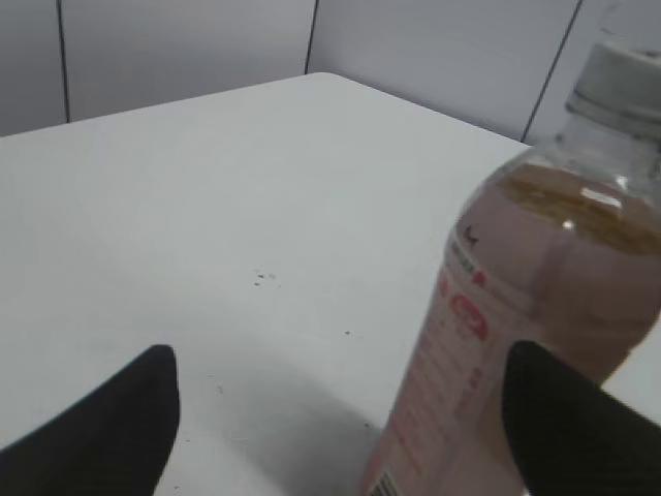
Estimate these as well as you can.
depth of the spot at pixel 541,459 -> Roughly 0.091 metres.
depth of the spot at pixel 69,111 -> Roughly 0.616 metres.
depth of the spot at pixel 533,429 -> Roughly 0.095 metres.
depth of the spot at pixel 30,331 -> Roughly 0.292 metres.
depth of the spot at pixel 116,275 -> Roughly 0.343 metres.
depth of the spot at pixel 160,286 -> Roughly 0.340 metres.
